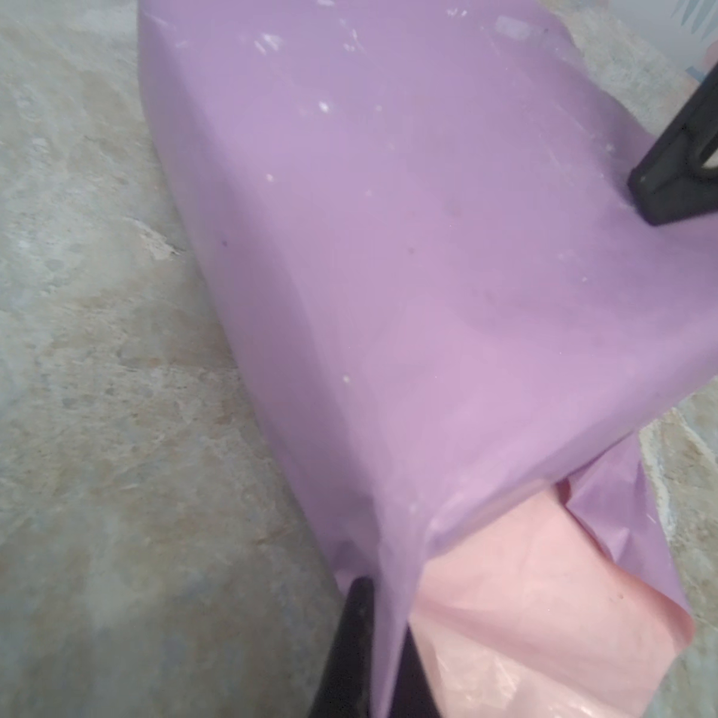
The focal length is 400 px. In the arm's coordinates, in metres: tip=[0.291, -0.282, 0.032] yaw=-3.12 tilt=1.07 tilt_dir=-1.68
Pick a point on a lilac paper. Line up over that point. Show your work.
Lilac paper: pixel (465, 320)
Where the gripper would land: (355, 610)
Error right in the picture ≈ 0.005 m
Error up in the picture ≈ 0.038 m
Picture right, in the arm's axes = (cos(yaw), sin(yaw)) = (cos(-3.12), sin(-3.12)) = (-1.000, -0.022)
Picture up, in the arm's axes = (-sin(yaw), cos(yaw)) = (0.022, -1.000)
Move = error right × picture right + error up × picture up = 0.005 × (-1.000, -0.022) + 0.038 × (0.022, -1.000) = (-0.004, -0.038) m
Target = tip + move = (0.291, -0.282) + (-0.004, -0.038) = (0.287, -0.320) m
Length of the move = √((-0.004)² + (-0.038)²) = 0.038 m
Lined up already (within 0.02 m)? 0.038 ≥ 0.02, so no
